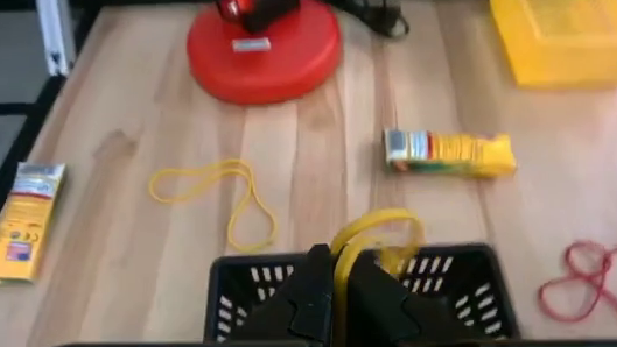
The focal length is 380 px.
How much length does the small yellow box at pixel x=11, y=261 have? (in cm) Tell me briefly.
Answer: 9.3 centimetres end to end.
Is the small yellow box at pixel x=11, y=261 more than 2 centimetres in width?
Answer: Yes.
The basket at pixel x=583, y=40 from the small yellow box at pixel x=11, y=261, distance? (in cm) Tell me briefly.
Answer: Estimated: 44.1 centimetres.
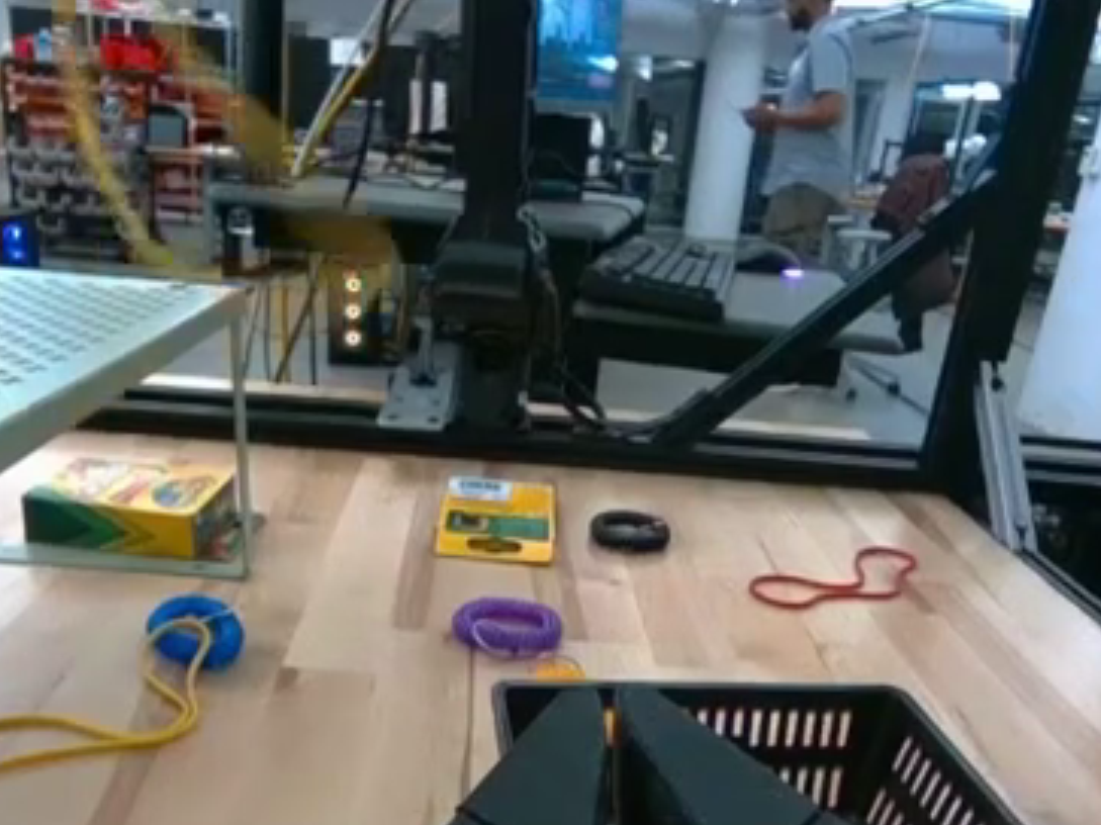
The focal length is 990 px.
The basket at pixel x=847, y=741 from the purple coil at pixel x=508, y=629, distance? (in cm) Tell me briefly.
Answer: Estimated: 18.4 centimetres.
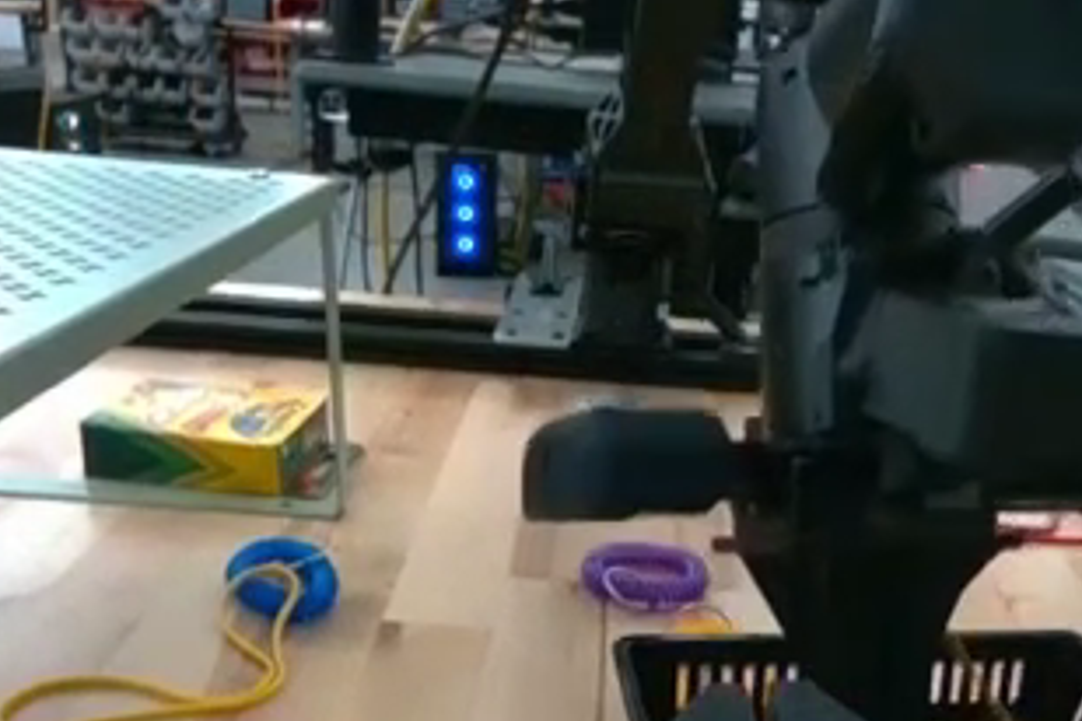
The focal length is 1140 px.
The small yellow box at pixel x=215, y=439 from the purple coil at pixel x=635, y=572, distance? (in cm) Tell me briefly.
Answer: Estimated: 21.4 centimetres.
